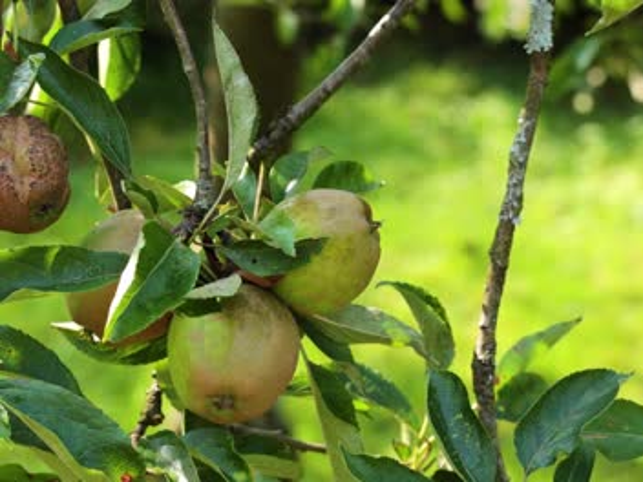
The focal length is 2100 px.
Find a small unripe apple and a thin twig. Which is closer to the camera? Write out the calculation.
Small unripe apple: pixel (234, 356), depth ≈ 91.3 cm
Thin twig: pixel (282, 439), depth ≈ 106.6 cm
Comparison: 91.3 < 106.6
Closer to the camera: small unripe apple
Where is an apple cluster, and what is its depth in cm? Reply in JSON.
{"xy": [256, 314], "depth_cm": 91.6}
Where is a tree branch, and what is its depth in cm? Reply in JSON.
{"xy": [148, 413], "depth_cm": 100.7}
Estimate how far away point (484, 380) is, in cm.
100.1
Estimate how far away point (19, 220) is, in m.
0.96
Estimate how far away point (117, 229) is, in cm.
93.9
